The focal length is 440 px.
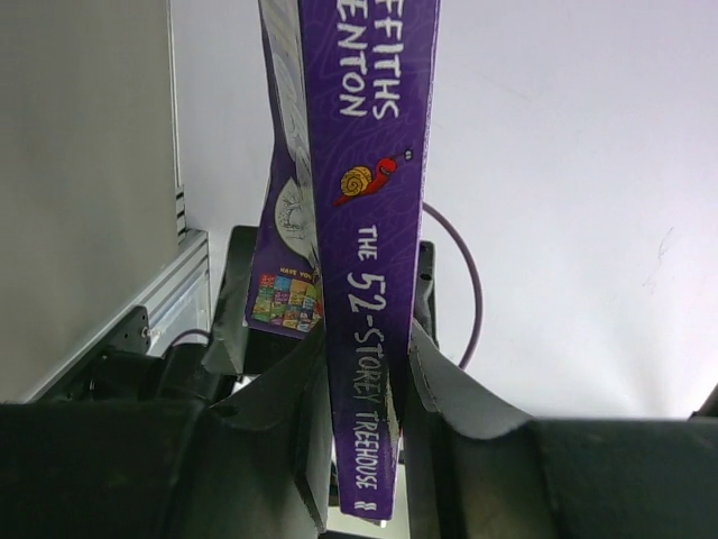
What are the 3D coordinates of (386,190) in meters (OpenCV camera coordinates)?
(0.004, -0.016, 0.087)

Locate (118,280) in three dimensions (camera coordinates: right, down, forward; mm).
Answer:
(-286, 12, 504)

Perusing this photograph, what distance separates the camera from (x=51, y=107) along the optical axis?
360 mm

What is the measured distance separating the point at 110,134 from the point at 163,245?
0.19 metres

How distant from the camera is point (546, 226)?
0.68 m

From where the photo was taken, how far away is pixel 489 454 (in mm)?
46

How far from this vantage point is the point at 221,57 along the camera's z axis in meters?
0.60

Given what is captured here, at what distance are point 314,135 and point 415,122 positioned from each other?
0.02 m

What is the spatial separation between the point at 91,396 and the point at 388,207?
49.5 centimetres

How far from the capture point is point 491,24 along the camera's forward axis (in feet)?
1.85

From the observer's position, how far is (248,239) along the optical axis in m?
0.29

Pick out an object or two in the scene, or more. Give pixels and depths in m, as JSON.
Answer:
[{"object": "purple book", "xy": [370, 282], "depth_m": 0.100}]

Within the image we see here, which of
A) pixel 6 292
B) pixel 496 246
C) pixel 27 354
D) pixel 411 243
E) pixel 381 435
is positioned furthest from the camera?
pixel 496 246

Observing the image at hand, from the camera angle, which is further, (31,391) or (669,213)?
(669,213)

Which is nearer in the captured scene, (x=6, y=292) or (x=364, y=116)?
(x=364, y=116)

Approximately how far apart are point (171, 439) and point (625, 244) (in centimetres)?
78.0

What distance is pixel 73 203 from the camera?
408 mm

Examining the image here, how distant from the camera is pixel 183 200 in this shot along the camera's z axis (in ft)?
2.24
